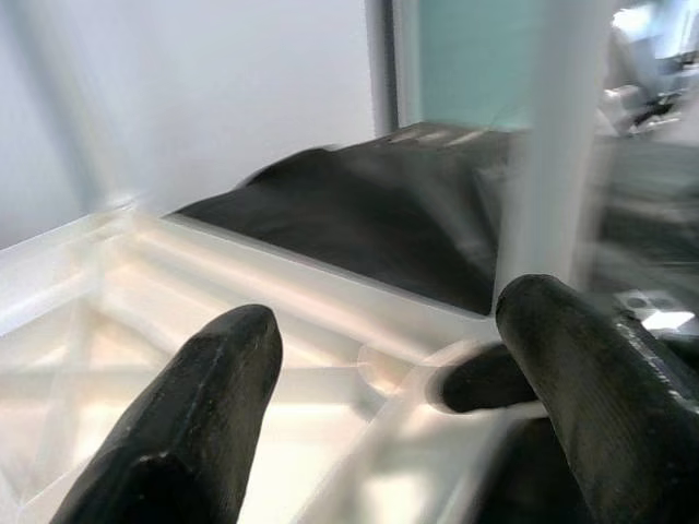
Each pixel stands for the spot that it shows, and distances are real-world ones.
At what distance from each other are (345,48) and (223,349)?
805 millimetres

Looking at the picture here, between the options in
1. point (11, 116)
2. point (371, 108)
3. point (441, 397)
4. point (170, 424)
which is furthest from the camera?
point (371, 108)

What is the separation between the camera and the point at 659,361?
0.208 feet

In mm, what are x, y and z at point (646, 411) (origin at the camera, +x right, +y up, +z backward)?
(40, -20, -60)

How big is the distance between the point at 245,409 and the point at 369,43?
85.0 cm

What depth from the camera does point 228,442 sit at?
0.223ft

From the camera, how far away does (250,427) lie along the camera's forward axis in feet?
0.26

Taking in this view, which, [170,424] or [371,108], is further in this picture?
[371,108]

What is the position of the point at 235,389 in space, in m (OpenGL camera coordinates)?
(-0.019, -0.020, -0.071)

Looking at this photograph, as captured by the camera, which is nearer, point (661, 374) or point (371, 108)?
point (661, 374)

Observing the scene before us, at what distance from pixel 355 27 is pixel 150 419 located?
0.84 m

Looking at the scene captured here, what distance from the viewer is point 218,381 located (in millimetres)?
68

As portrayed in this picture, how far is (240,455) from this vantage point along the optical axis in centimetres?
7.2

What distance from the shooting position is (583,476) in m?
0.07

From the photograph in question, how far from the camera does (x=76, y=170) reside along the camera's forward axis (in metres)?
0.49

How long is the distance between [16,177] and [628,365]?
0.56m

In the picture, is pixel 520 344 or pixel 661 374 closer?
pixel 661 374

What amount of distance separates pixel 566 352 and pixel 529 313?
0.01 meters

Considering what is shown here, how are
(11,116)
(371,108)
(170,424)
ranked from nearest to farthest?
(170,424)
(11,116)
(371,108)

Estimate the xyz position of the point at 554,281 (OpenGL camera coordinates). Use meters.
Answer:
(0.042, -0.004, -0.093)

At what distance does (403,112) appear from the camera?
2.921 feet

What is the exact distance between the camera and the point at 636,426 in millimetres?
61
